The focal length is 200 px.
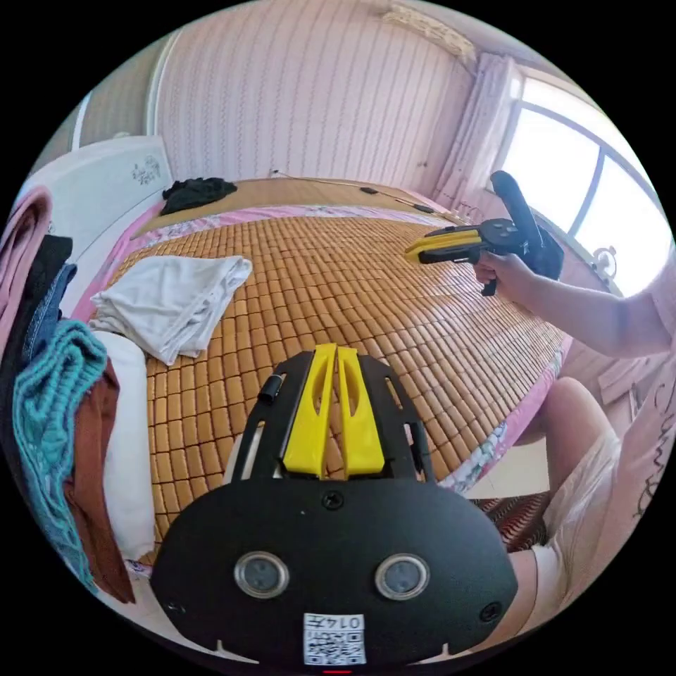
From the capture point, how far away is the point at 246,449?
2.49 inches

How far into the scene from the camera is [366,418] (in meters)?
0.076

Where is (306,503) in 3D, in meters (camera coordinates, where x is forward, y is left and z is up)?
(0.044, 0.010, -0.044)

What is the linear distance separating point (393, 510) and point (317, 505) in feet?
0.068

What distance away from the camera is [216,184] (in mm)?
699

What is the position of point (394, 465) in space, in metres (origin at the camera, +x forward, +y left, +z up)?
(0.060, -0.018, -0.041)

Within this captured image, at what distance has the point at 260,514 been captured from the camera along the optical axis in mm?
40

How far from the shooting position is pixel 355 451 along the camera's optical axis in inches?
2.55

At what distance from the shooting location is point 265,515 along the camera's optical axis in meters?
0.040

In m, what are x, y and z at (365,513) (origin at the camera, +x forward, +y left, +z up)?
(0.042, -0.007, -0.045)

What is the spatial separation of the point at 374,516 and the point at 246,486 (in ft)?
0.125

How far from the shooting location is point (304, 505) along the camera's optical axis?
1.72 inches

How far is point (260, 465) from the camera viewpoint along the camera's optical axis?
5.8cm

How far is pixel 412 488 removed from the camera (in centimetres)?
4.7
